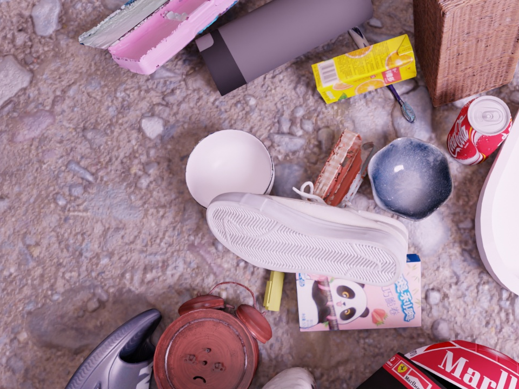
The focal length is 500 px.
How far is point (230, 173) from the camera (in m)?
0.627
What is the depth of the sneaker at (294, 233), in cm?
59.3
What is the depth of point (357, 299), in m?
0.601
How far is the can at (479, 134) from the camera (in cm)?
64.0
